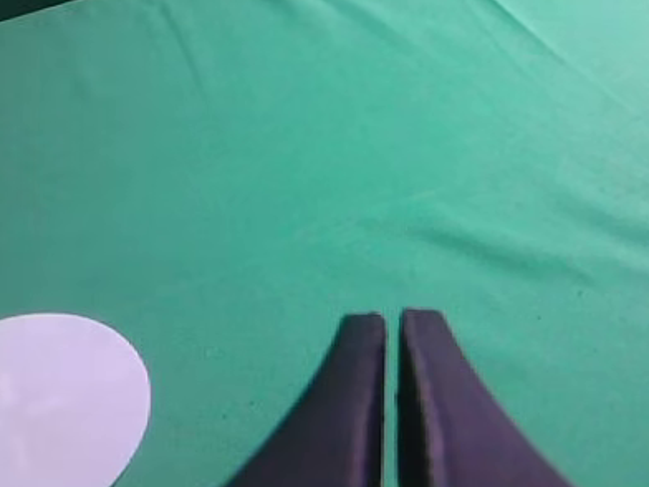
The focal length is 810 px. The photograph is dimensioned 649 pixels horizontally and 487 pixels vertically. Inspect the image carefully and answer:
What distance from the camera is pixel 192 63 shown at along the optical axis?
23.25 inches

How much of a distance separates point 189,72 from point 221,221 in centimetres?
16.3

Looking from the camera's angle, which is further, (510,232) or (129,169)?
(129,169)

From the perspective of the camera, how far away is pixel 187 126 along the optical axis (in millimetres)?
536

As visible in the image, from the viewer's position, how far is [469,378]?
98mm

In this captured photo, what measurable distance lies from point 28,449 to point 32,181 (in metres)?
0.199

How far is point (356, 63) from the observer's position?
0.560m

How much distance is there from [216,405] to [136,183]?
175mm

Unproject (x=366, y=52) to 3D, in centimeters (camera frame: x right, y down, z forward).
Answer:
(3.0, -13.6, 56.9)

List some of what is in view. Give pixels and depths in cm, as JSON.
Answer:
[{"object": "flat white round plate", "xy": [7, 431], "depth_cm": 38.3}]

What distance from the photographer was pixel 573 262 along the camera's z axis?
40.6 cm

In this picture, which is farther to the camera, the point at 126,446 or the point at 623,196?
the point at 623,196

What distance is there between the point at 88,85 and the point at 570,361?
39.3 cm

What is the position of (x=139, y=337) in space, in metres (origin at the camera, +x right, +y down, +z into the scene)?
(-0.091, 0.045, 0.418)

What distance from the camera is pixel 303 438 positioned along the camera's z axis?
0.085 metres

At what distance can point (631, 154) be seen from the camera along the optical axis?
453mm

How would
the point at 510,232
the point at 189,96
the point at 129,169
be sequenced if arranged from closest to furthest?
the point at 510,232
the point at 129,169
the point at 189,96

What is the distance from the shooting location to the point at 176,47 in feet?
2.003
